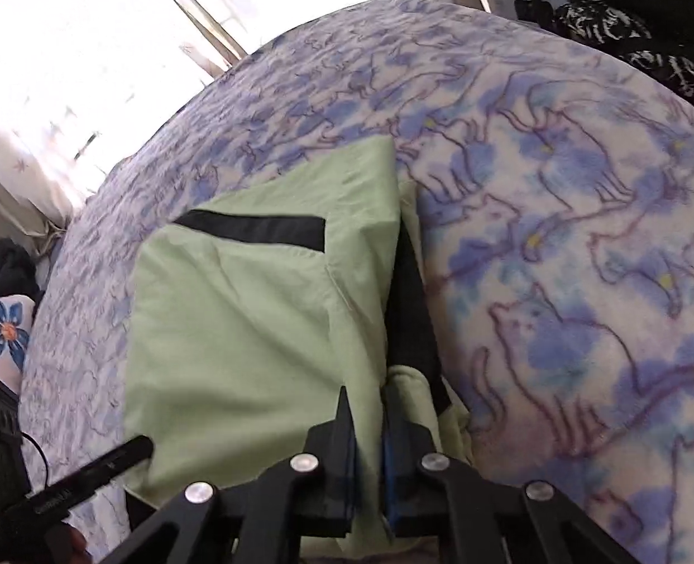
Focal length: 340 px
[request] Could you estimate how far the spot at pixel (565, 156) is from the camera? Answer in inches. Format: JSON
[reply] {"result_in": 8.5}
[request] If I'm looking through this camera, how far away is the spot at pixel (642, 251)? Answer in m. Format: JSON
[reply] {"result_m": 0.157}
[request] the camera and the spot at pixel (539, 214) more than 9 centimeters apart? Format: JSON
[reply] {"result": true}
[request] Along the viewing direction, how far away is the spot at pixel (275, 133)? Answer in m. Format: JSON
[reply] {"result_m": 0.457}
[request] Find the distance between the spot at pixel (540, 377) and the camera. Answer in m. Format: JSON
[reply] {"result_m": 0.158}
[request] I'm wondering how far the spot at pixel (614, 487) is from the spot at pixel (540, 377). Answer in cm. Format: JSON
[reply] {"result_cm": 7.6}
